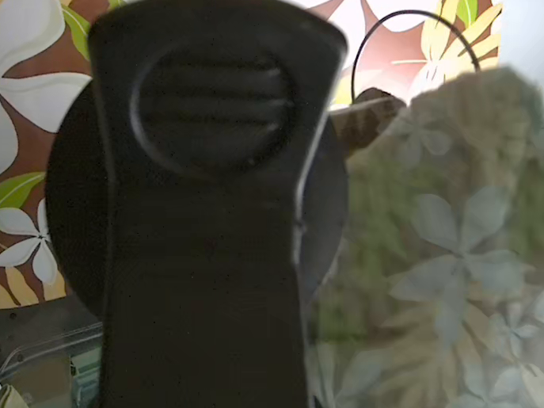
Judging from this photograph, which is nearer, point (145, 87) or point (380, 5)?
point (145, 87)

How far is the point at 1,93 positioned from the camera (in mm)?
630

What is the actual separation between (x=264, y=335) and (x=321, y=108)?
32mm

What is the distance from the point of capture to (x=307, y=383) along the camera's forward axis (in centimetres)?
8.0

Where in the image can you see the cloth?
(500, 246)

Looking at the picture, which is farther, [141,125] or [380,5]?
[380,5]

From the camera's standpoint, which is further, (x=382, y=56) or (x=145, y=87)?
(x=382, y=56)

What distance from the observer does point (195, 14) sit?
2.93 inches

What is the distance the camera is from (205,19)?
0.075 metres

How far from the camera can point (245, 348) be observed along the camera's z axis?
0.080m

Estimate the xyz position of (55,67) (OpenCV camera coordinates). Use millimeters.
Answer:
(-277, -163, 637)

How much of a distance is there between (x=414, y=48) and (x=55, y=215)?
799 millimetres

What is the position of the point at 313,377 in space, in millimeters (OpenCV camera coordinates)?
(10, 44, 161)

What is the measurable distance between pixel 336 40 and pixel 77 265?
0.185 ft

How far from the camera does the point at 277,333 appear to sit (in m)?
0.081

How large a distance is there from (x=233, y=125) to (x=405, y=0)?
76.4cm

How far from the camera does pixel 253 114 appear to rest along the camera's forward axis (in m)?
0.081

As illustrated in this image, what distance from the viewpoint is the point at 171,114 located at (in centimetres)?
7.8
